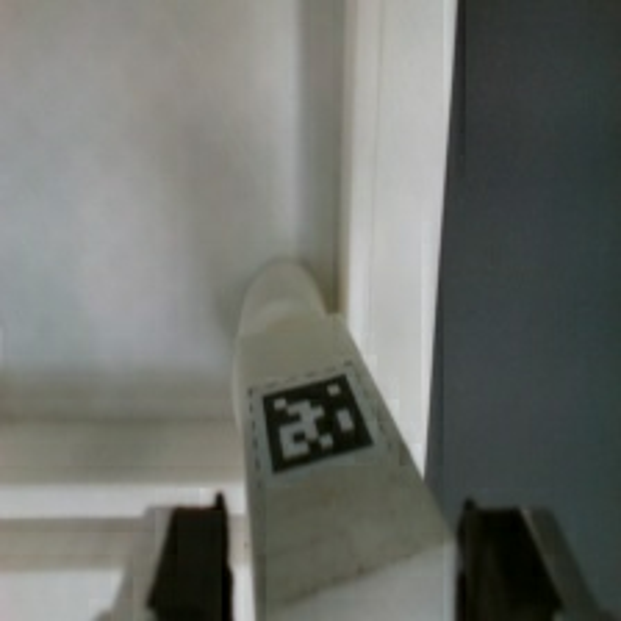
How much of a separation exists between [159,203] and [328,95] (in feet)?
0.204

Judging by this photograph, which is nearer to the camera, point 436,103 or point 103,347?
point 436,103

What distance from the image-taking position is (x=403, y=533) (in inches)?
3.01

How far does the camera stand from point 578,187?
16.4 cm

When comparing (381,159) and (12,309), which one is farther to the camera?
(12,309)

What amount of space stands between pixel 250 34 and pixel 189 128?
1.07 inches

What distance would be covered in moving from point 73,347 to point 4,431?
30 mm

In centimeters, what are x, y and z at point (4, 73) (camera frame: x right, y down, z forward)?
(-10.0, -4.2, 14.0)

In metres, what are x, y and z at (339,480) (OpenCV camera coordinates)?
(0.005, 0.019, 0.086)

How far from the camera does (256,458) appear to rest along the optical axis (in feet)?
0.303

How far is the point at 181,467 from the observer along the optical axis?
0.496 ft

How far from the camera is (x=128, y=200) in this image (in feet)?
0.496

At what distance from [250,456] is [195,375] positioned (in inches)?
3.07

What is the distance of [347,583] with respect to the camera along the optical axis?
72 mm

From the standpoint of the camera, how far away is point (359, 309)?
0.445 feet

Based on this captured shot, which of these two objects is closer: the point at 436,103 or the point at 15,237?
the point at 436,103

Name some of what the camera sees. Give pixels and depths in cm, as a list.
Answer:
- leg (328, 417): 9.9 cm

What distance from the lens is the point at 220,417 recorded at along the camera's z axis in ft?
0.554
